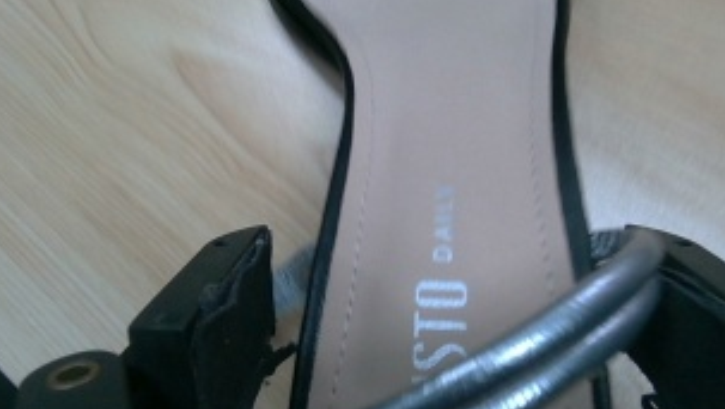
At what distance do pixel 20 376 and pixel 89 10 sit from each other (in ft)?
0.376

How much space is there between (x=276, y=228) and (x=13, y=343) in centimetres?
8.2

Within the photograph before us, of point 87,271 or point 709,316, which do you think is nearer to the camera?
point 709,316

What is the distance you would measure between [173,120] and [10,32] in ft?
0.227

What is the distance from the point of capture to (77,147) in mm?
164

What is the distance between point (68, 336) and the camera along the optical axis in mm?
149

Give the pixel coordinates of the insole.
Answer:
(443,123)

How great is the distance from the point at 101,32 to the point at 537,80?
5.40 inches

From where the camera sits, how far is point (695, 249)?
83mm

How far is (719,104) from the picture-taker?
5.26 inches

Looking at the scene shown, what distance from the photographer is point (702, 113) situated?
0.134 m

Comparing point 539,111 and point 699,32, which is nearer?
point 539,111

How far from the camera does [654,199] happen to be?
0.131 m

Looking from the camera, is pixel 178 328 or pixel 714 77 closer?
pixel 178 328

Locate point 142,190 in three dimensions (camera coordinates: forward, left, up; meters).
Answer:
(0.157, 0.064, 0.004)

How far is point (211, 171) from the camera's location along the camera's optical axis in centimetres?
15.4

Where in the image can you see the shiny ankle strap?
[467,405]

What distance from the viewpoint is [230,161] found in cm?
15.4

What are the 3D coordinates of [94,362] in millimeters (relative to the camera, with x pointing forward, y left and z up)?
(69, 35, -21)
